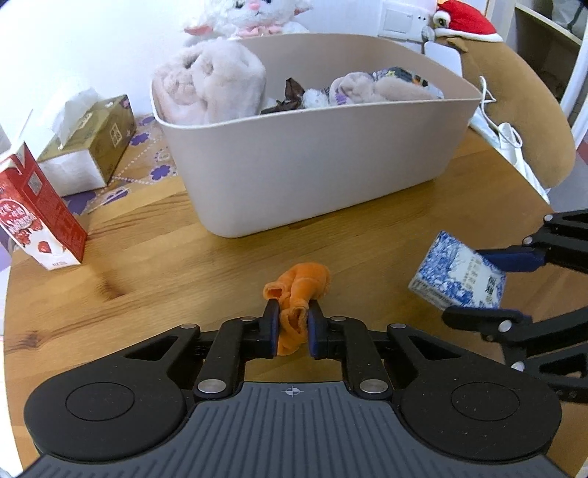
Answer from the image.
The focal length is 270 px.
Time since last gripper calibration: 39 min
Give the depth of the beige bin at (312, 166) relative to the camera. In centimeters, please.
17.9 centimeters
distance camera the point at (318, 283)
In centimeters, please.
14.5 centimeters
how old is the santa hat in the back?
Can't tell its age from a photo.
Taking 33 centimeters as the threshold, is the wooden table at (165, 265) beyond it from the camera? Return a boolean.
false
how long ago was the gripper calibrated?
It was calibrated 39 minutes ago.
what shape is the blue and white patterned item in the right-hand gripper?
roughly a rectangular block
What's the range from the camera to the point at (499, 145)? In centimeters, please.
37.9 centimeters
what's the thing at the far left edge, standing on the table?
a red and white carton
